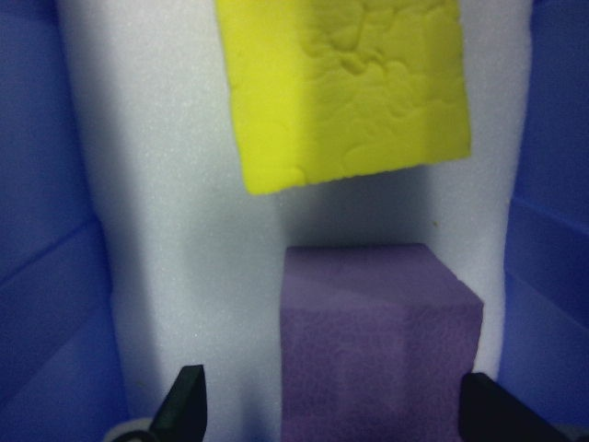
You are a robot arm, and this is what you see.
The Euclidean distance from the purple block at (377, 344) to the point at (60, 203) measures 12.9 centimetres.
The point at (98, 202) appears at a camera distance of 18.4 centimetres.
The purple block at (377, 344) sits 13.3 centimetres from the camera.
